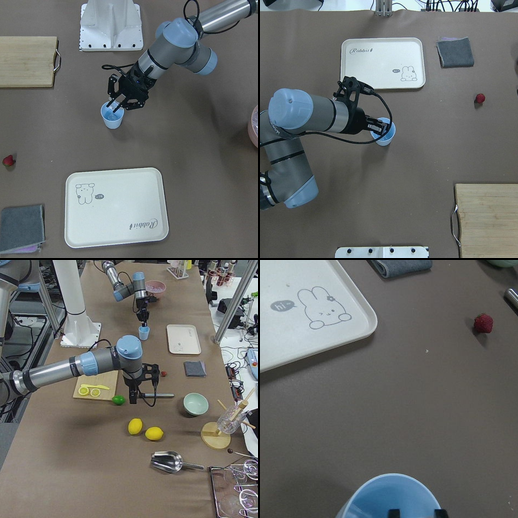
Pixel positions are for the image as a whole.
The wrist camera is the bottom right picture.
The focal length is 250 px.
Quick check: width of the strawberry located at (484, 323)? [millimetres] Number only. 30
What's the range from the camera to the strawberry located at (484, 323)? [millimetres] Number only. 425
